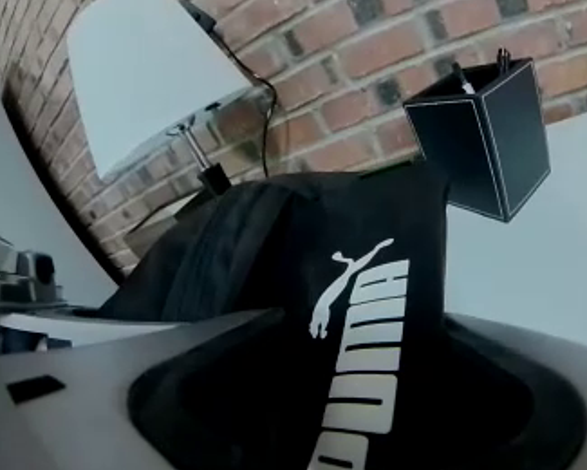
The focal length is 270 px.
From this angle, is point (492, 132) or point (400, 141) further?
point (400, 141)

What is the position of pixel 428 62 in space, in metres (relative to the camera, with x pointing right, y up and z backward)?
(0.166, 0.216, -0.269)

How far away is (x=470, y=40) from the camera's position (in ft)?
0.762

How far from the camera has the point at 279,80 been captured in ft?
1.164

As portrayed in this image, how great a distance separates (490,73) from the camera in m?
0.173

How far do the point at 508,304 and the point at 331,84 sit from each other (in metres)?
0.331

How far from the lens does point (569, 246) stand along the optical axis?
0.134 m

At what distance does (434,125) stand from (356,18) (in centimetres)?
20.1

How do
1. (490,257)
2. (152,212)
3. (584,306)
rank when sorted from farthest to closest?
(152,212) → (490,257) → (584,306)

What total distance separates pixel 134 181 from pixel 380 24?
1.998 feet

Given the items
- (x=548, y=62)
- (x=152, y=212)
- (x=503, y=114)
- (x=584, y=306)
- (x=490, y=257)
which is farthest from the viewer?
(x=152, y=212)

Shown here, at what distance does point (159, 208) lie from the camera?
0.608 m

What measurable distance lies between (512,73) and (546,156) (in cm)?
9.7

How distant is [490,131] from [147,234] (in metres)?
0.531

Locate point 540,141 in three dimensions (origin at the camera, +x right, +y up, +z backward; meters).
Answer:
(0.213, 0.073, -0.166)

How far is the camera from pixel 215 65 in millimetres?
252

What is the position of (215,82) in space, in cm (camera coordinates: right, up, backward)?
(-8.4, 14.9, -24.9)

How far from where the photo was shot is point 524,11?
0.181m

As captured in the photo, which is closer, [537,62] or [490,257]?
[490,257]

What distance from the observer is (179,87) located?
0.233 metres

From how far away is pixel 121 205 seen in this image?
0.689 m

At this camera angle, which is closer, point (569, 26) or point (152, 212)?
point (569, 26)

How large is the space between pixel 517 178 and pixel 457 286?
0.103m
